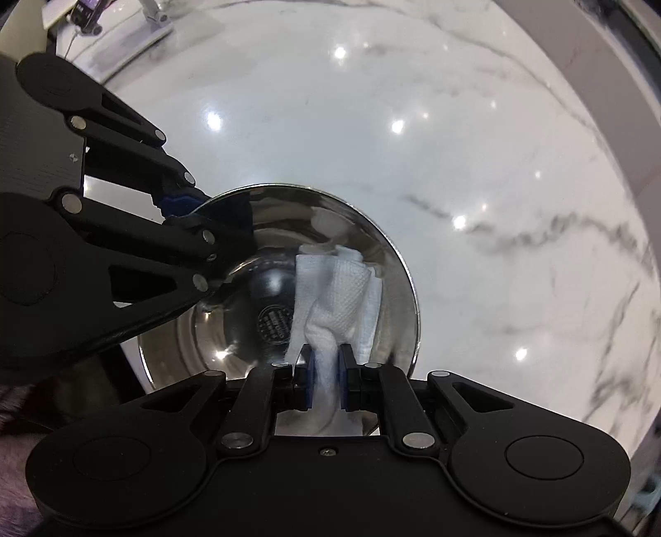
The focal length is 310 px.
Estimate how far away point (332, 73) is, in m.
0.22
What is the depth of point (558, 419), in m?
0.05
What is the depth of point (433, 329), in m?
0.21
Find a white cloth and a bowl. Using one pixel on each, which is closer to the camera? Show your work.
White cloth: at (338, 291), depth ≈ 14.1 cm
Bowl: at (237, 329), depth ≈ 16.7 cm
Compare the depths: 14.1 < 16.7
Answer: white cloth
